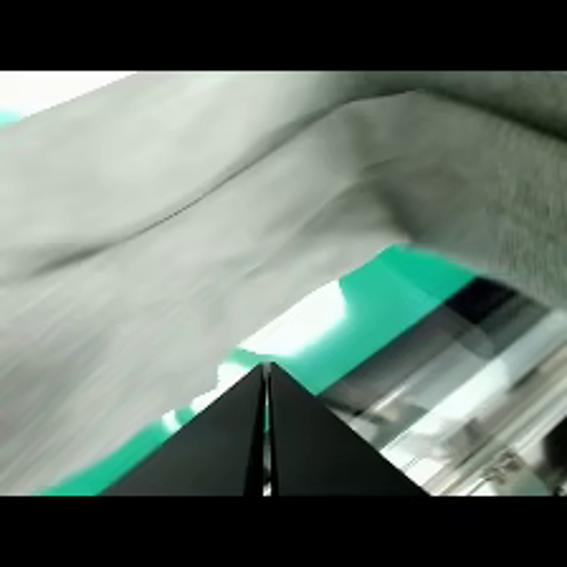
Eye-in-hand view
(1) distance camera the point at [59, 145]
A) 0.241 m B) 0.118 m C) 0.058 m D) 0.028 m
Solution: A)
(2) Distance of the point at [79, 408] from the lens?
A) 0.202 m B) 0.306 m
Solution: B)
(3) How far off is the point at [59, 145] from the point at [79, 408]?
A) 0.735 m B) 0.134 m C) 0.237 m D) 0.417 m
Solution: B)
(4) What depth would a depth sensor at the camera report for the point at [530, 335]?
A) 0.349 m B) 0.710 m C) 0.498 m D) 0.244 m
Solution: C)
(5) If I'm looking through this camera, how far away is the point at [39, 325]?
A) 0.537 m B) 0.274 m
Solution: B)
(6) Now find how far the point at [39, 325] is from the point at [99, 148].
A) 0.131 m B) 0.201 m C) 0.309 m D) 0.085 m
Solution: D)
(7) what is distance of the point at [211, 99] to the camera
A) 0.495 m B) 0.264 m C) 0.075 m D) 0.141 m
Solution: B)
